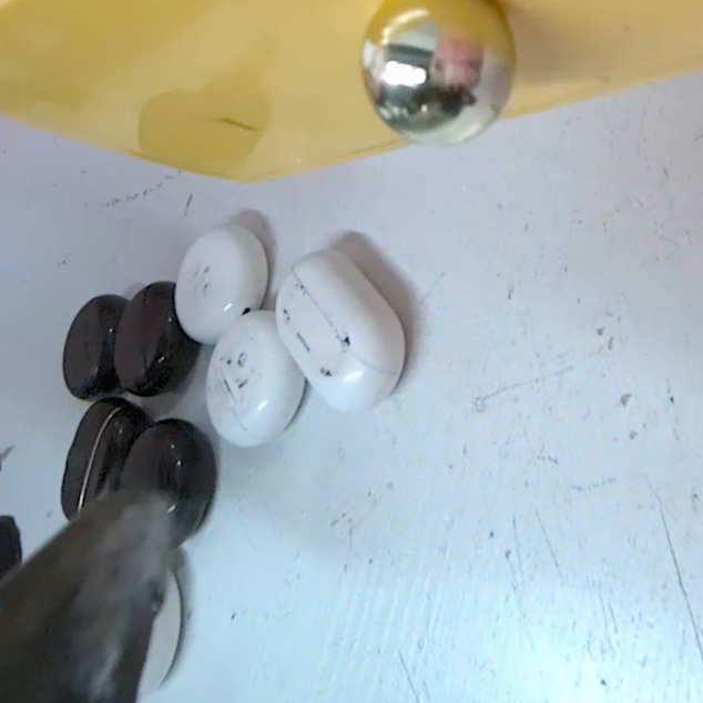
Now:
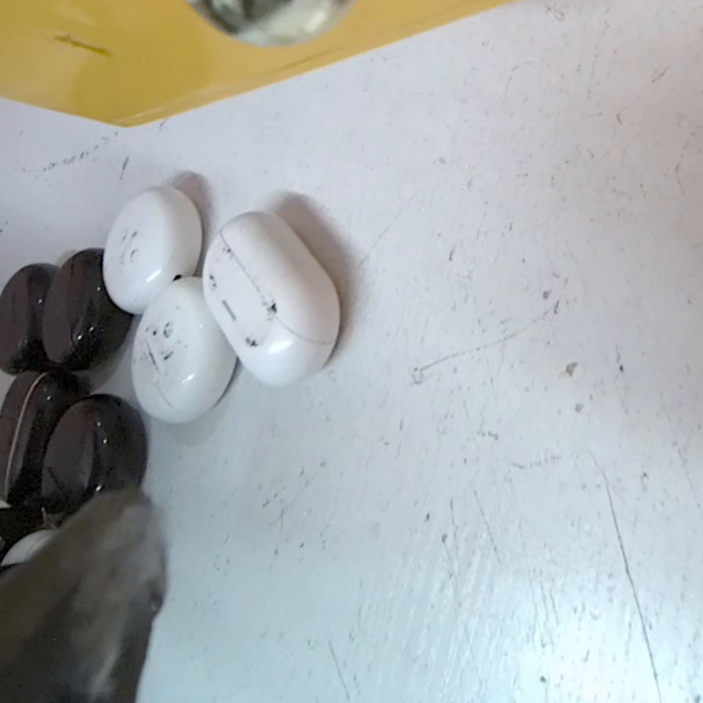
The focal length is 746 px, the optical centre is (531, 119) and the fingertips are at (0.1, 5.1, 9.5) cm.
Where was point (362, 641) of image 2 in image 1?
[430, 649]
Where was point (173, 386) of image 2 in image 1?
[247, 412]
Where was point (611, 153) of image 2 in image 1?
[659, 203]
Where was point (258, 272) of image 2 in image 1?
[331, 307]
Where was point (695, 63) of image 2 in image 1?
out of view
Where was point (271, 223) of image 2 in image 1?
[339, 261]
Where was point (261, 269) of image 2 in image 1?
[334, 305]
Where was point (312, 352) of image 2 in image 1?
[382, 381]
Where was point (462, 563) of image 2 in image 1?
[525, 577]
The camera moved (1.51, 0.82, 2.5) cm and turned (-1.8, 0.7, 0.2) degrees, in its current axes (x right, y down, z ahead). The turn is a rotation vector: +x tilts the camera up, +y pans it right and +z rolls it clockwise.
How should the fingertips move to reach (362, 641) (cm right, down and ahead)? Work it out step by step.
In image 1: (430, 649)
Lens distortion: small
With the camera's turn undone = (430, 649) rotated by (1.8, -0.7, -0.2) degrees = (425, 616)
Parallax in x = 425 - 362 = 63 px
Pixels from centre = 425 - 531 = -106 px
Depth = (focal length × move right - pixels from centre × move ahead) / parallax = (746 × 1.51 - (-106) × 2.5) / 63 = (1126.46 - (-265)) / 63 = 1391.46 / 63 = 22.1 cm
Right of the camera ≈ -5.0 cm
Down from the camera ≈ 14.4 cm
Offset = (right, down, depth) - fingertips = (-5.0, 14.4, 22.1) - (0.1, 5.1, 9.5) = (-5.1, 9.3, 12.6) cm
Between the fingers? no
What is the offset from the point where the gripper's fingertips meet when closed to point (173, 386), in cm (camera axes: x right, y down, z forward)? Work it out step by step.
In image 1: (247, 412)
Lens distortion: small
With the camera's turn undone = (247, 412) rotated by (1.8, -0.7, -0.2) degrees = (241, 388)
Parallax in x = 241 - 173 = 68 px
Pixels from centre = 241 - 531 = -290 px
Depth = (focal length × move right - pixels from centre × move ahead) / parallax = (746 × 1.51 - (-290) × 2.5) / 68 = (1126.46 - (-725)) / 68 = 1851.46 / 68 = 27.2 cm
Right of the camera ≈ -13.0 cm
Down from the camera ≈ 9.0 cm
Offset = (right, down, depth) - fingertips = (-13.0, 9.0, 27.2) - (0.1, 5.1, 9.5) = (-13.1, 3.9, 17.7) cm
Between the fingers? no
